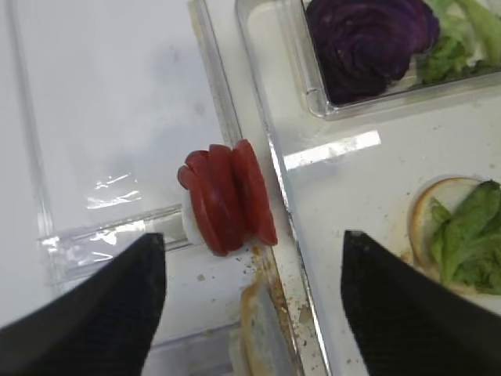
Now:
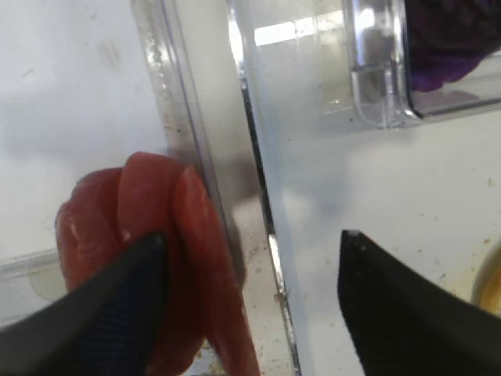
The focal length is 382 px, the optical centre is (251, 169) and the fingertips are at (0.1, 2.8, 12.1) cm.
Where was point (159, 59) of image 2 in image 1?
[221, 107]
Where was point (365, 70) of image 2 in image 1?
[311, 92]
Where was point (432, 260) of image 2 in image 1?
[377, 207]
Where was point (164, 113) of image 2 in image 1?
[224, 133]
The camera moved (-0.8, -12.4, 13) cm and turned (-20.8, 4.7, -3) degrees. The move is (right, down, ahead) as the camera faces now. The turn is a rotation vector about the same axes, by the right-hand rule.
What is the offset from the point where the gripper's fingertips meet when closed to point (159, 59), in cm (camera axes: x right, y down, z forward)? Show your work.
In image 1: (221, 107)
Lens distortion: small
With the camera's turn undone = (221, 107) rotated by (20.8, -4.7, 3) degrees = (190, -56)
Shift in y = -56 − 59 = -115 px
Pixels from centre = -56 − 169 = -225 px
Depth = (focal length × move down − pixels from centre × move ahead) / shift = (382 × (-12.4) − (-225) × 13) / (-115) = (-4736.8 − (-2925)) / (-115) = -1811.8 / (-115) = 15.8 cm
Right of the camera = (x − centre x) × depth / focal length = (159 − 251) × 15.8 / 382 = -3.8 cm
Down from the camera = (y − centre y) × depth / focal length = (59 − 169) × 15.8 / 382 = -4.5 cm
Offset = (right, down, depth) − fingertips = (-3.8, -4.5, 15.8) − (0.1, 2.8, 12.1) = (-3.9, -7.3, 3.7) cm
Between the fingers? no
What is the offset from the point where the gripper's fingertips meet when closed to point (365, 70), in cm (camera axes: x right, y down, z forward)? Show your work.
In image 1: (311, 92)
Lens distortion: small
With the camera's turn undone = (311, 92) rotated by (20.8, -4.7, 3) degrees = (294, -66)
Shift in y = -66 − 70 = -136 px
Pixels from centre = -66 − 169 = -235 px
Depth = (focal length × move down − pixels from centre × move ahead) / shift = (382 × (-12.4) − (-235) × 13) / (-136) = (-4736.8 − (-3055)) / (-136) = -1681.8 / (-136) = 12.4 cm
Right of the camera = (x − centre x) × depth / focal length = (365 − 251) × 12.4 / 382 = 3.7 cm
Down from the camera = (y − centre y) × depth / focal length = (70 − 169) × 12.4 / 382 = -3.2 cm
Offset = (right, down, depth) − fingertips = (3.7, -3.2, 12.4) − (0.1, 2.8, 12.1) = (3.6, -6.0, 0.3) cm
Between the fingers? no
